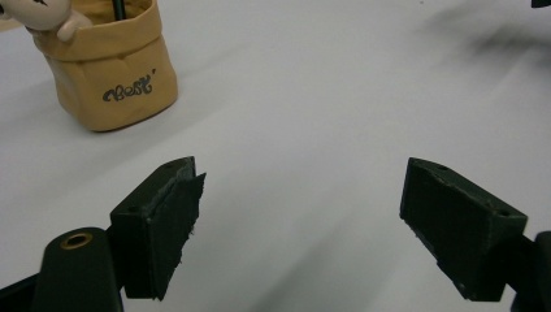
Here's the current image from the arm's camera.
(1) Measure pixel <26, 142> to the pot at <113, 65>, straight line.
A: 9.9 centimetres B: 6.6 centimetres
Solution: A: 9.9 centimetres
(2) Out of pixel <315, 274> and pixel <234, 204>, which is closer in?
A: pixel <234, 204> B: pixel <315, 274>
Solution: B: pixel <315, 274>
(3) Estimate the true distance between pixel <315, 274> and pixel <290, 17>.
A: 16.8 centimetres B: 54.9 centimetres C: 30.4 centimetres
Solution: C: 30.4 centimetres
(4) I'd like the distance from the camera to the pot at <113, 65>.
A: 8.9 centimetres B: 2.3 centimetres C: 4.5 centimetres D: 17.8 centimetres
Solution: D: 17.8 centimetres
(5) Out of pixel <290, 17> and pixel <452, 116>, which is closer in?
A: pixel <290, 17> B: pixel <452, 116>
Solution: B: pixel <452, 116>
(6) is the camera less than 32 centimetres away from pixel <26, 142>
A: Yes B: No
Solution: A: Yes
(7) In this picture, how far from the camera is pixel <407, 43>?
A: 185.0 centimetres B: 57.9 centimetres C: 103.5 centimetres D: 32.4 centimetres
Solution: D: 32.4 centimetres
(8) From this vantage point, how far off is pixel <445, 172>?
A: 5.2 centimetres B: 13.2 centimetres C: 8.3 centimetres D: 21.1 centimetres
Solution: C: 8.3 centimetres
